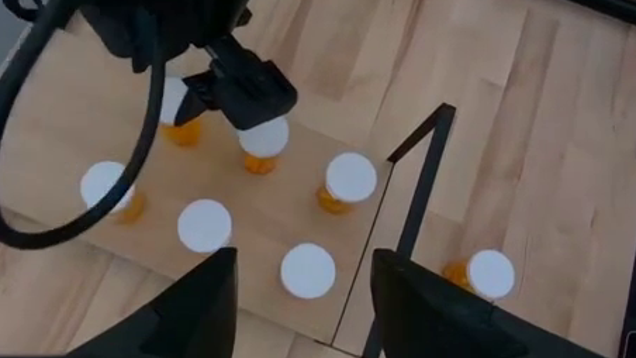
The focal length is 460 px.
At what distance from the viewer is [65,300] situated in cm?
43.4

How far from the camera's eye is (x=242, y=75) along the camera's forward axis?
0.945 ft

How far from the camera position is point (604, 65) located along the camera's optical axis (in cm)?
64.2

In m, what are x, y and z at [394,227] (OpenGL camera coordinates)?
(0.084, -0.055, -0.521)

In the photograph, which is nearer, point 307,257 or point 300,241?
point 307,257

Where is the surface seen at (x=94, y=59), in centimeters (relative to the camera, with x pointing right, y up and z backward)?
(-24.0, 12.8, -47.1)

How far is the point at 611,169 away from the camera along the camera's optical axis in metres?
0.594

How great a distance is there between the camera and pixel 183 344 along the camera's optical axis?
0.196ft

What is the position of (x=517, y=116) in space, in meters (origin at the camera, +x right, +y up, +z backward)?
(0.244, 0.077, -0.593)

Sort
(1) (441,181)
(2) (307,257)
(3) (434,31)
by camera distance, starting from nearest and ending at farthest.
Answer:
(2) (307,257) < (1) (441,181) < (3) (434,31)

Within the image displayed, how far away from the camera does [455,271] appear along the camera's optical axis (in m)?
0.500

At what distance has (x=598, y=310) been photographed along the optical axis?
53.6 centimetres

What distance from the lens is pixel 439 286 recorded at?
0.087 meters

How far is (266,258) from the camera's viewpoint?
0.441 m

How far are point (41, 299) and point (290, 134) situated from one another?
30.7 centimetres

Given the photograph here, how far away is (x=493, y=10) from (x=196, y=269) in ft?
2.136

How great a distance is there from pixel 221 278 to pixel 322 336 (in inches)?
14.51

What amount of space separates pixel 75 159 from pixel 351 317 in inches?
12.90

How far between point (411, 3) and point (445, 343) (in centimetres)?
61.0

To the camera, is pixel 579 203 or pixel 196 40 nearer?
pixel 196 40

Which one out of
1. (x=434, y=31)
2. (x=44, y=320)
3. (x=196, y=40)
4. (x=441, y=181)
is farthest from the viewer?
(x=434, y=31)

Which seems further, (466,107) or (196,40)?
(466,107)

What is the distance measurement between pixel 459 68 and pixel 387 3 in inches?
4.94
